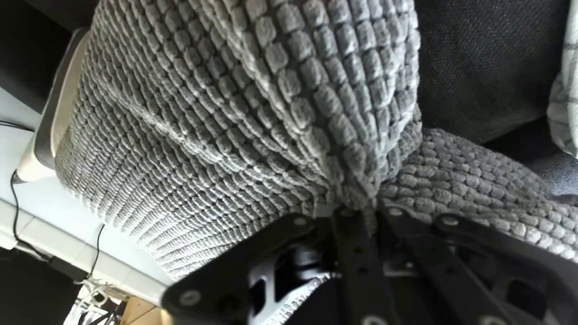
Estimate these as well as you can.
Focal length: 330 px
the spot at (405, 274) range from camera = 99 millimeters
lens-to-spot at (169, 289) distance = 88 millimeters
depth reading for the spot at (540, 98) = 301 millimeters
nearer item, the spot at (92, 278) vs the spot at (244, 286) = The spot at (244, 286)
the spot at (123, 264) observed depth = 1063 millimeters
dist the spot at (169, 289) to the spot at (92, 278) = 1175 millimeters
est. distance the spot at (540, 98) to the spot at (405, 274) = 294 millimeters
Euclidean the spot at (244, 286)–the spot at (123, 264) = 1142 millimeters
